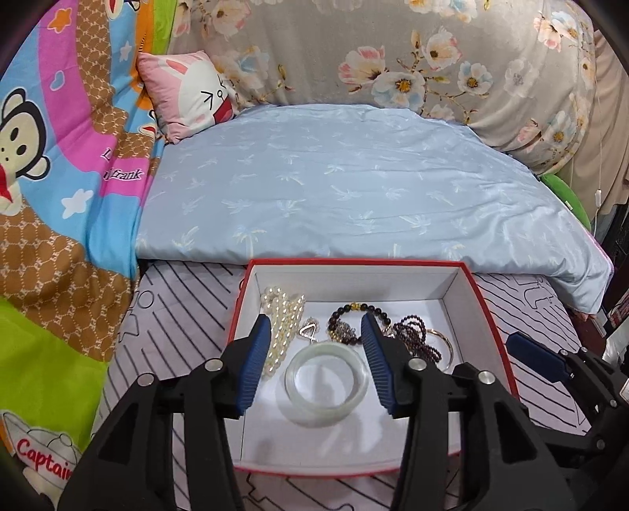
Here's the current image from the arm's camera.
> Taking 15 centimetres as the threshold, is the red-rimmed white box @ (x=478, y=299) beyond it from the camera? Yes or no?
Yes
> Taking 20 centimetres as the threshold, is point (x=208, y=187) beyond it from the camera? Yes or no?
Yes
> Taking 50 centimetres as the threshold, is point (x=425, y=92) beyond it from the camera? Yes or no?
Yes
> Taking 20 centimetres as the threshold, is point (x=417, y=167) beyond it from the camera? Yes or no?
Yes
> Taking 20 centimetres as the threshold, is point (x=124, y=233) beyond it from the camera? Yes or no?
Yes
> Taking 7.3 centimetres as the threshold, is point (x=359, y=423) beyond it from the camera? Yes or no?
Yes
